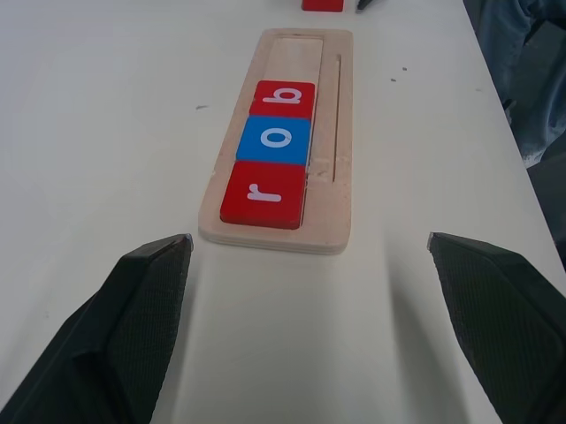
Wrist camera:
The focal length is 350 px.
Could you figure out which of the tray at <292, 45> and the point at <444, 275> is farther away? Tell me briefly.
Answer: That would be the tray at <292, 45>.
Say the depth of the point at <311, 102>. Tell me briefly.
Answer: 17cm, roughly.
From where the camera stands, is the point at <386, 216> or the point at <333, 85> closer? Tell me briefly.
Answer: Should be the point at <386, 216>.
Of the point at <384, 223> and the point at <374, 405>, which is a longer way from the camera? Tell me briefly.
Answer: The point at <384, 223> is further away.
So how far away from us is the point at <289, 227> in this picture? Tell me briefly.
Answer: Looks like 13cm.
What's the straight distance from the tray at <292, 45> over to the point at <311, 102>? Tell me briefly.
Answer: Just about 7cm.
